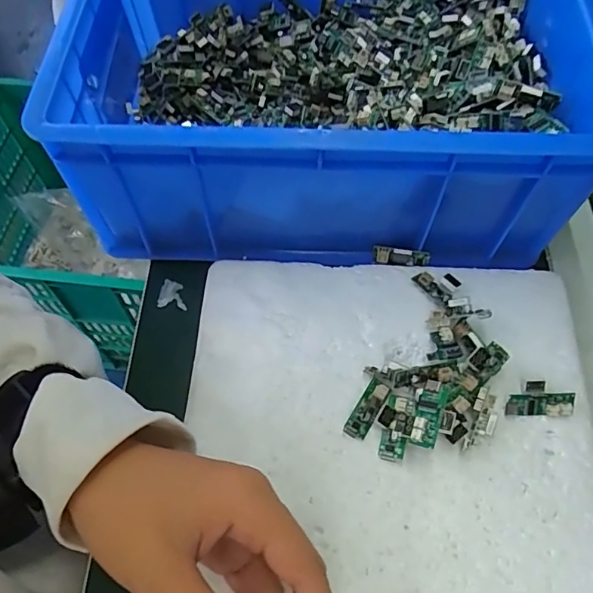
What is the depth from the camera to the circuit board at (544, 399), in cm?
30.5
